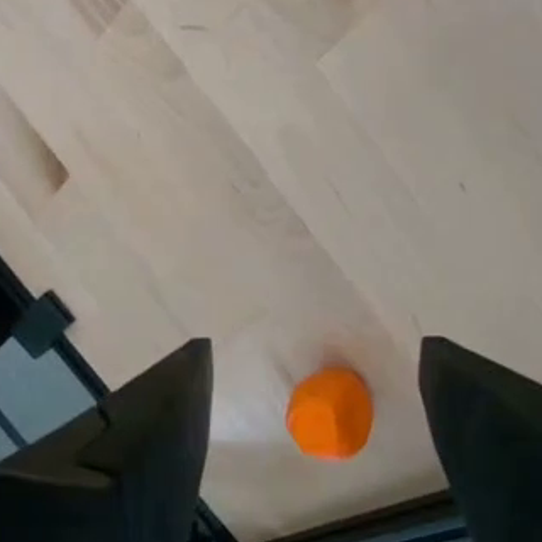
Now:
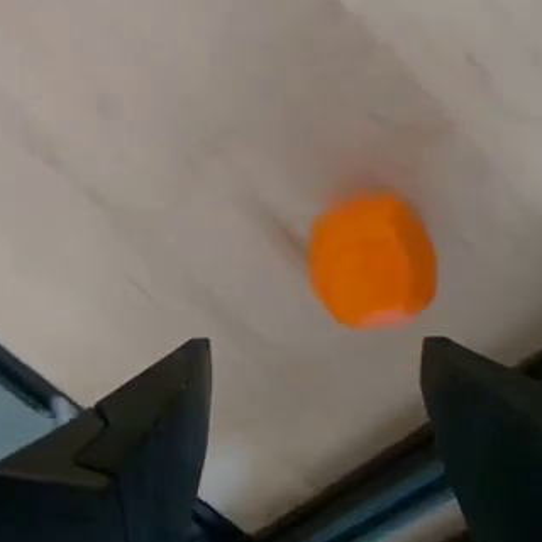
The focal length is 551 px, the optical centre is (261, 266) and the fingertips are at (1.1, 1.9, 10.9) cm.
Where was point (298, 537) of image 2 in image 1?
out of view
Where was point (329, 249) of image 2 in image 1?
[300, 409]
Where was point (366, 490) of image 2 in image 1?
[331, 541]
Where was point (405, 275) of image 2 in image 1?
[340, 435]
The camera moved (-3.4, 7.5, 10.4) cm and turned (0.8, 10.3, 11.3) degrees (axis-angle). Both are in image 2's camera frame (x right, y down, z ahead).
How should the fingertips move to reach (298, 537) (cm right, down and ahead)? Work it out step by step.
Same point in image 1: out of view, so can't triangulate
Estimated depth ~ 23.5 cm
Right of the camera = (x - centre x) * depth / focal length = (298 - 261) * 23.5 / 551 = 1.6 cm
Down from the camera = (y - centre y) * depth / focal length = (537 - 266) * 23.5 / 551 = 11.6 cm
From the fingertips = (right, down, depth) - fingertips = (1.6, 11.6, 23.5) - (1.1, 1.9, 10.9) = (0.5, 9.7, 12.6) cm
Would closing now pinch that exact spot? no
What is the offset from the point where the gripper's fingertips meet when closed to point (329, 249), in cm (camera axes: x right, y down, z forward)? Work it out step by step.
Same point in image 1: (300, 409)
Lens distortion: small
Without the rotation = (300, 409) rotated by (-0.8, -10.3, -11.3) degrees = (229, 416)
Shift in y = 416 - 249 = 167 px
Pixels from centre = 416 - 266 = 150 px
Depth = (focal length * move down - pixels from centre * move ahead) / shift = (551 * 7.5 - 150 * 10.4) / 167 = (4132.5 - 1560) / 167 = 2572.5 / 167 = 15.4 cm
Right of the camera = (x - centre x) * depth / focal length = (329 - 261) * 15.4 / 551 = 1.9 cm
Down from the camera = (y - centre y) * depth / focal length = (249 - 266) * 15.4 / 551 = -0.5 cm
From the fingertips = (right, down, depth) - fingertips = (1.9, -0.5, 15.4) - (1.1, 1.9, 10.9) = (0.8, -2.4, 4.5) cm
Would closing now pinch that exact spot? no
